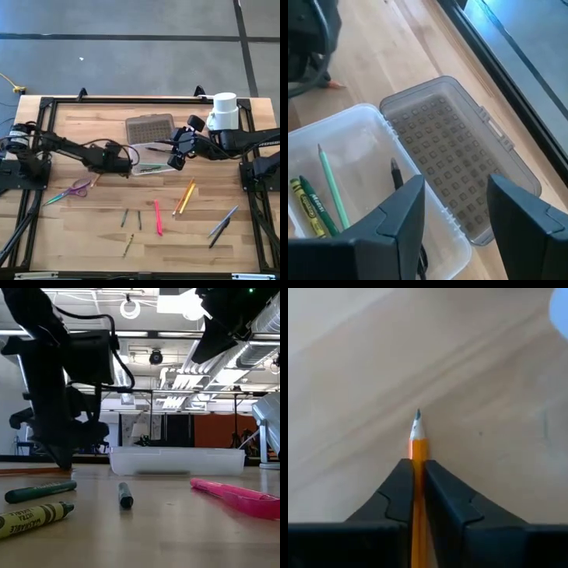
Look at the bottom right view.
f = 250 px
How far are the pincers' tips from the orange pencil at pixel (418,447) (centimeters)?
2.0 cm

